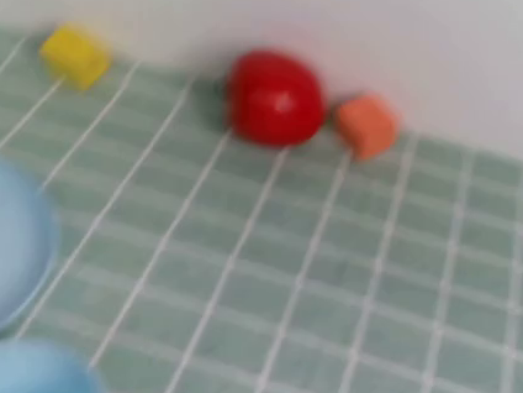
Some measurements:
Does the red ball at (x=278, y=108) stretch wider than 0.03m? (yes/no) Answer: Yes.
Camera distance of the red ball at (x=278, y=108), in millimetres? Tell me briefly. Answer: The red ball at (x=278, y=108) has a depth from the camera of 550mm.
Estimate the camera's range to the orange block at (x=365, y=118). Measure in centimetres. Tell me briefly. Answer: Along the camera's viewing axis, the orange block at (x=365, y=118) is 59.5cm out.
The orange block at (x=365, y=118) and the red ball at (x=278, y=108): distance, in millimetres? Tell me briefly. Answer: The estimated distance from the red ball at (x=278, y=108) to the orange block at (x=365, y=118) is 80mm.
